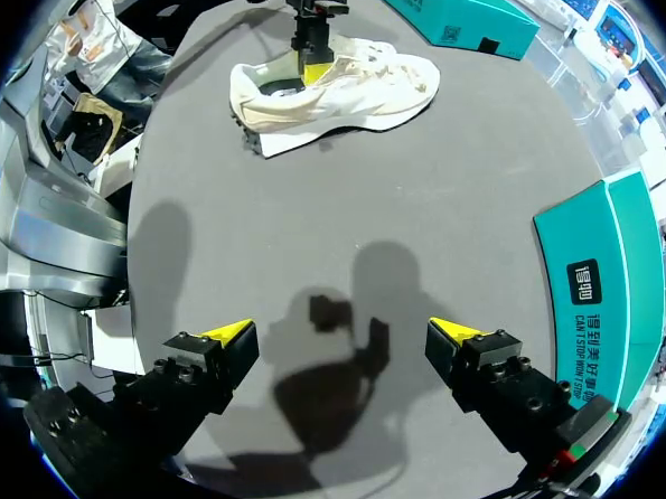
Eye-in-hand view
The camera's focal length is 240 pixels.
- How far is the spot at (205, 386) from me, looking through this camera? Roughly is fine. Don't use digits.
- Sixty millimetres.
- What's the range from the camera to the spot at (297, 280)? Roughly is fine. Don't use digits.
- Two hundred fifty-six millimetres.
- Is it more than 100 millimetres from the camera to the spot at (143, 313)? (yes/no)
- Yes.
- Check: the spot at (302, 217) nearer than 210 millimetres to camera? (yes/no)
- No.
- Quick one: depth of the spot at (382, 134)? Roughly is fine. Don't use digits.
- Two hundred eighty-four millimetres.
